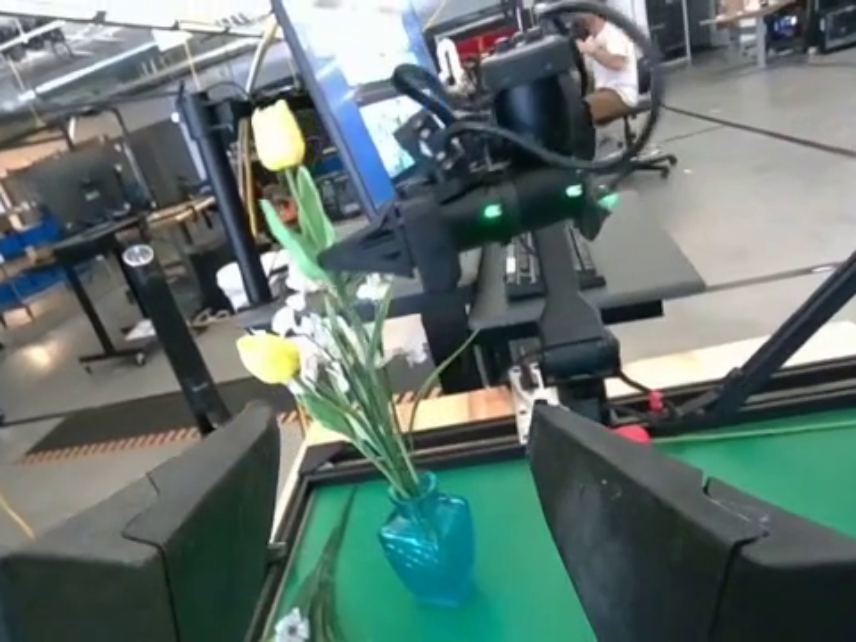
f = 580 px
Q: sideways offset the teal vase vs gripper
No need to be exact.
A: right by 5 centimeters
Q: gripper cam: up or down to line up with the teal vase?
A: down
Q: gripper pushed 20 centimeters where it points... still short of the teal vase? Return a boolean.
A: true
